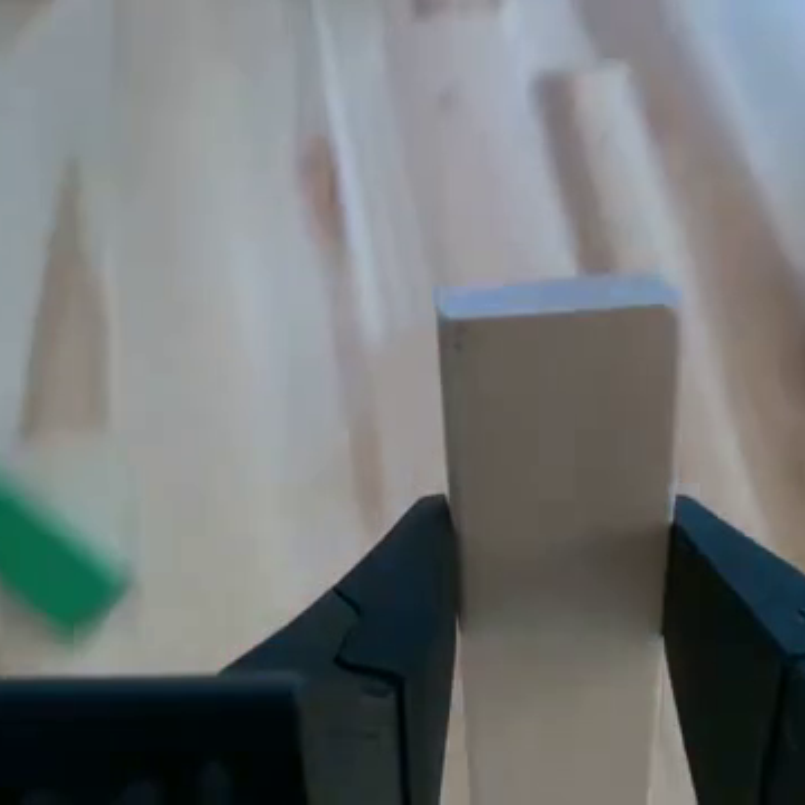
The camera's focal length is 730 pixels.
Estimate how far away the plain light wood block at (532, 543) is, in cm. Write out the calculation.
Physical size ~ 2.7 cm
Endpoints: (460, 547), (667, 538)
Apparent size = sqrt((667 - 460)**2 + (547 - 538)**2) = 207 px
Depth = focal length * physical size / apparent size = 730 * 2.7 / 207 = 9.5 cm
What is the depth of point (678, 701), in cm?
8.9
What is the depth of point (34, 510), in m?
0.235
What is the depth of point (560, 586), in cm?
10.0
